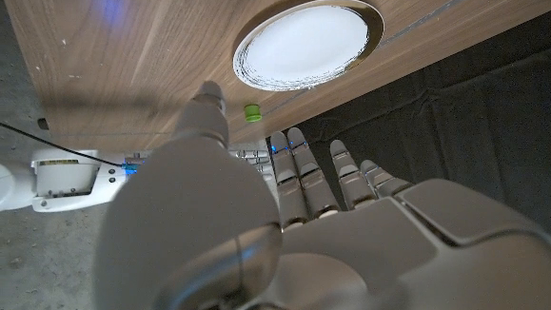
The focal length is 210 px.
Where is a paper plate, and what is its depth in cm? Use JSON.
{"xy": [314, 41], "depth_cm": 35.7}
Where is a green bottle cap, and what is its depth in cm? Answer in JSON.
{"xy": [252, 108], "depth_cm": 58.3}
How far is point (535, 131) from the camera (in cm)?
46.2
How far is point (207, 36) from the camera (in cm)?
29.4
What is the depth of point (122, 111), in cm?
45.8
